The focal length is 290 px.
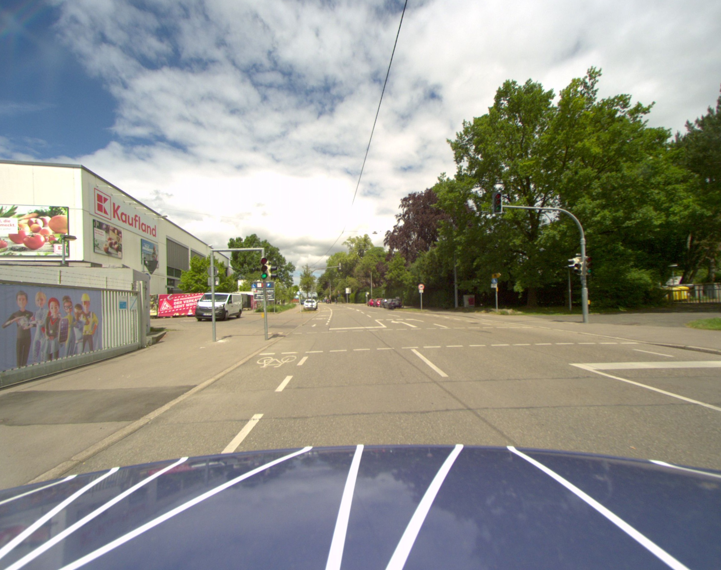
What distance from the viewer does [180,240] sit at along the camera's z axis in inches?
1535

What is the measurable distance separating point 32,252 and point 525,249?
3797 cm

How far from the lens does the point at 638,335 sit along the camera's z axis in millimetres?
10587

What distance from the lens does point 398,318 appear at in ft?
74.2

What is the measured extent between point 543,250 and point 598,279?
4.95 metres

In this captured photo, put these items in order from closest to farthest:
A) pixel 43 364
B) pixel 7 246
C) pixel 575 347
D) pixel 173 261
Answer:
pixel 43 364
pixel 575 347
pixel 7 246
pixel 173 261

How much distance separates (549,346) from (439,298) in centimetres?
2463

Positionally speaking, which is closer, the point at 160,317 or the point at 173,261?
the point at 160,317

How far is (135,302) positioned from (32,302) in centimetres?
394

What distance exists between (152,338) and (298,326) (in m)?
7.40

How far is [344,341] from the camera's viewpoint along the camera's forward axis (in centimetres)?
1129

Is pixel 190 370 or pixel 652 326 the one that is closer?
pixel 190 370

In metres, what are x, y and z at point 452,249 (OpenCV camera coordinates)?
(8.78, -3.37, 28.33)

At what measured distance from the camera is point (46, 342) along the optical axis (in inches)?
255

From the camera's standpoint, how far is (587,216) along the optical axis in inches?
733

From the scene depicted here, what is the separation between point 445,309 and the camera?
1256 inches

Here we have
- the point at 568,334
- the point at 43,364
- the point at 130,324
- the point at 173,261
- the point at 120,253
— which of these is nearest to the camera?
the point at 43,364

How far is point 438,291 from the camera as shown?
34.5 metres

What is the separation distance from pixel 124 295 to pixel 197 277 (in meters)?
24.1

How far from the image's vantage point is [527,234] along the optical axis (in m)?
26.8

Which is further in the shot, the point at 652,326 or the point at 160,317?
the point at 160,317

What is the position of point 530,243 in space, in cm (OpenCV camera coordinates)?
(1398, -334, 2423)

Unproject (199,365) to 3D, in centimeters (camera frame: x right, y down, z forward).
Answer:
(-429, 216, 774)
